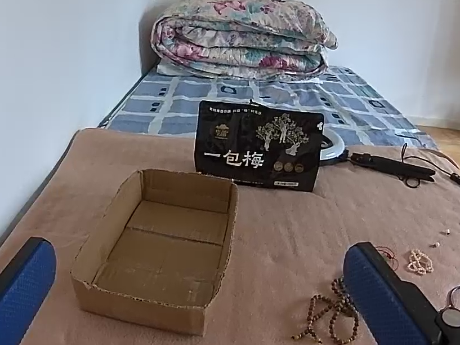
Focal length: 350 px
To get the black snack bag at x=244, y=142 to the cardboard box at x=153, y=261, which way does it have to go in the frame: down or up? Down
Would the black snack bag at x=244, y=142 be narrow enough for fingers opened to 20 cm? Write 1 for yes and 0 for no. 1
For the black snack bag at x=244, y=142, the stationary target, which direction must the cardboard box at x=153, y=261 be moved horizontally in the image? Right
